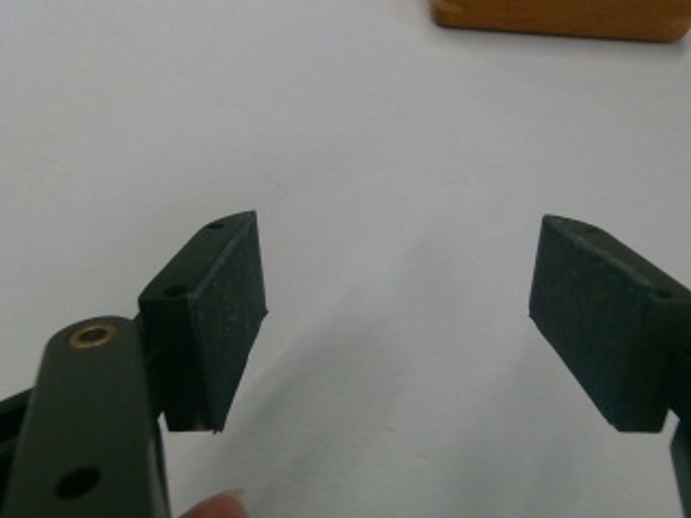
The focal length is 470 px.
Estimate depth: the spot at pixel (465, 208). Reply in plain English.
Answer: Looking through the camera, the spot at pixel (465, 208) is about 16.1 cm away.
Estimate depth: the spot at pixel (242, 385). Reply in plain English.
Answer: Looking through the camera, the spot at pixel (242, 385) is about 12.8 cm away.
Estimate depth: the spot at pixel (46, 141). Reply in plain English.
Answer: Looking through the camera, the spot at pixel (46, 141) is about 17.2 cm away.
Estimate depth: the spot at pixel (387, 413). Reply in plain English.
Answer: Looking through the camera, the spot at pixel (387, 413) is about 12.5 cm away.
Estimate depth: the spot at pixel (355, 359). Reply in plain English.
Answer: Looking through the camera, the spot at pixel (355, 359) is about 13.2 cm away.
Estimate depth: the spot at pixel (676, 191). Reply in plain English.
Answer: Looking through the camera, the spot at pixel (676, 191) is about 16.8 cm away.
